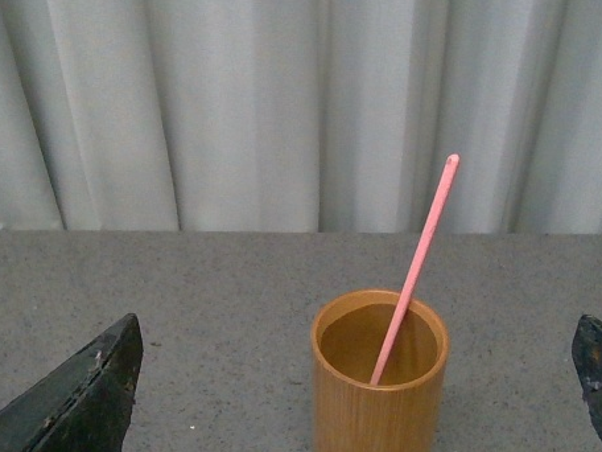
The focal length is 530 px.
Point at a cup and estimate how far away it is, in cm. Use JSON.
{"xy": [375, 431], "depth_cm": 29.3}
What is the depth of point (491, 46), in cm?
55.2
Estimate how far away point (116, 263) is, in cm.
58.5
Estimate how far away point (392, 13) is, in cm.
51.7
